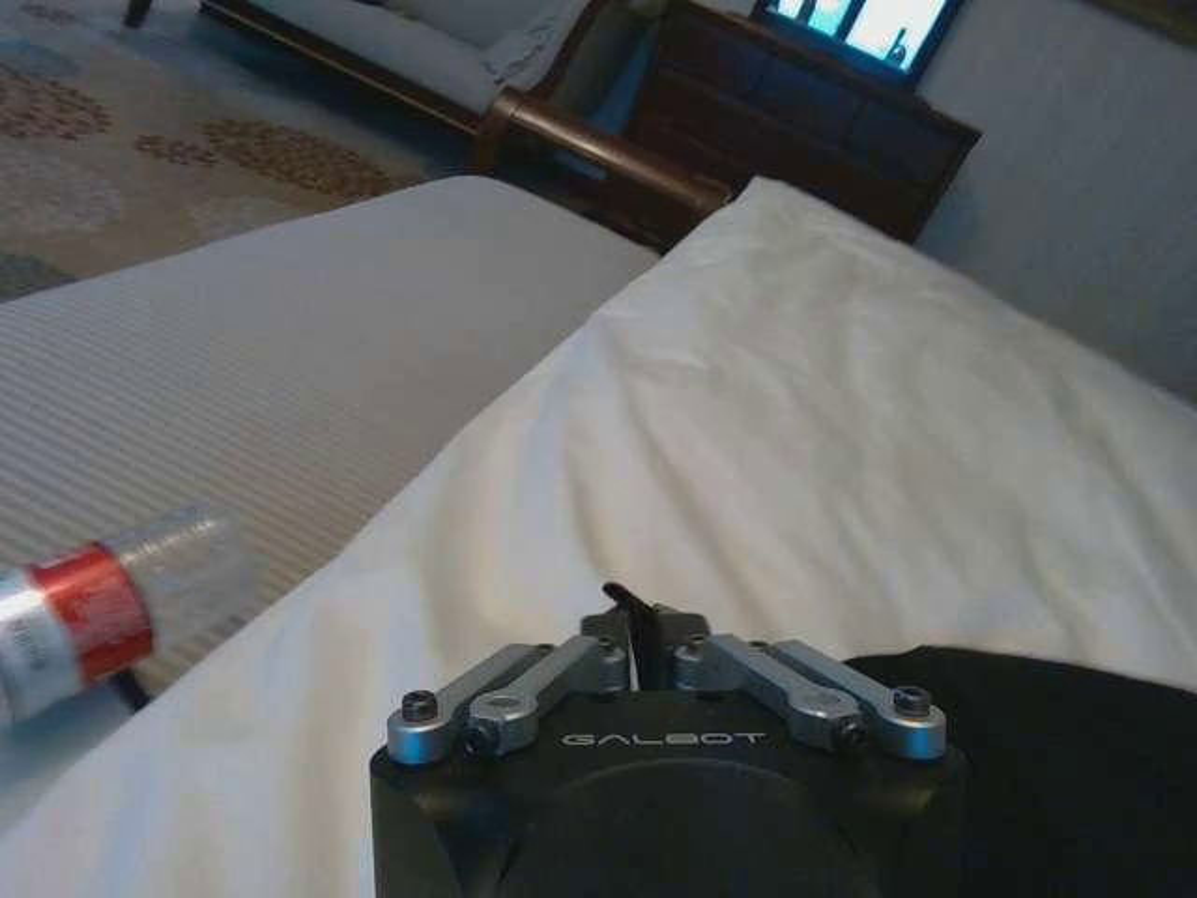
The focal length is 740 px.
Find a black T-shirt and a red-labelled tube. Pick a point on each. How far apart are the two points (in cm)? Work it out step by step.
Black T-shirt: at (1067, 751), depth ≈ 30.7 cm
Red-labelled tube: at (94, 599), depth ≈ 32.4 cm
Offset across the image ≈ 42.4 cm
Depth offset = 32.4 - 30.7 = 1.7 cm
Distance = sqrt(offset across the image^2 + depth offset^2) = sqrt(42.4^2 + 1.7^2) = 42.4 cm
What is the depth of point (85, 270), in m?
1.415
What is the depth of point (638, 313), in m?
0.633
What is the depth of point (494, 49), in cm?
270.2
